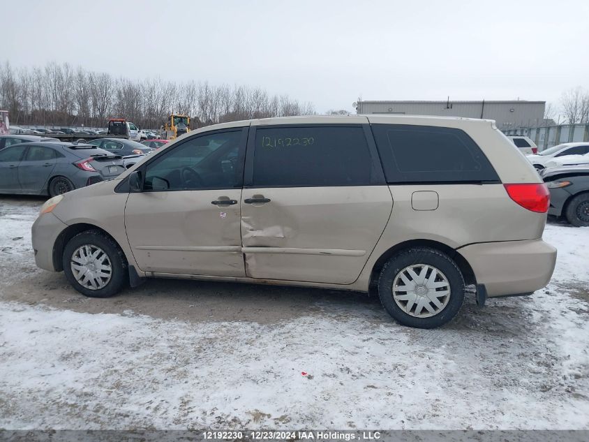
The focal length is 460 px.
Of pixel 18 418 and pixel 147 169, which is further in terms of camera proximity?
pixel 147 169

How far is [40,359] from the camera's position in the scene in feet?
11.3

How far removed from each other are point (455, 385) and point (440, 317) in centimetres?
87

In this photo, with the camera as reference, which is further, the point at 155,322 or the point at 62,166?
the point at 62,166

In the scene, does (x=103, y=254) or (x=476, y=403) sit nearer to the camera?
(x=476, y=403)

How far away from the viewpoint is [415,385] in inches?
123

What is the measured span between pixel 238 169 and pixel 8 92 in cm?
8088

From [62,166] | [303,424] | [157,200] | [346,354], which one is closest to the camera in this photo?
[303,424]

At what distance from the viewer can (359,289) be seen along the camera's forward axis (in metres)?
4.15

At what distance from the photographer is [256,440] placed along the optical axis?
2.58m

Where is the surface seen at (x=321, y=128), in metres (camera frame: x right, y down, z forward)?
(0.25, -0.84, 4.21)

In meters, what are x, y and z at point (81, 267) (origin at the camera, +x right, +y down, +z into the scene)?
(-2.16, 0.48, 4.69)

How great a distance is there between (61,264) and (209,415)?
2.97m

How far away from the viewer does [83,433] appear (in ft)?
8.72

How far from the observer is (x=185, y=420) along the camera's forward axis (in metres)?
2.75

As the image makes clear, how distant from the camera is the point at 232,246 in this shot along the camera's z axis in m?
4.27

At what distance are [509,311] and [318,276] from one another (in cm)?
194

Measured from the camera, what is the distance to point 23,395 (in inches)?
118

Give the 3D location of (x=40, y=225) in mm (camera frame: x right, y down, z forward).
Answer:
(-2668, 51, 4850)

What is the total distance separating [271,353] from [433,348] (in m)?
1.28

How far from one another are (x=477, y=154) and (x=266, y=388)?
256cm

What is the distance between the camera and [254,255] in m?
4.25

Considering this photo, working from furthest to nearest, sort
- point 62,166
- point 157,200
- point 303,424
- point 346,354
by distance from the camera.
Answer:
point 62,166, point 157,200, point 346,354, point 303,424
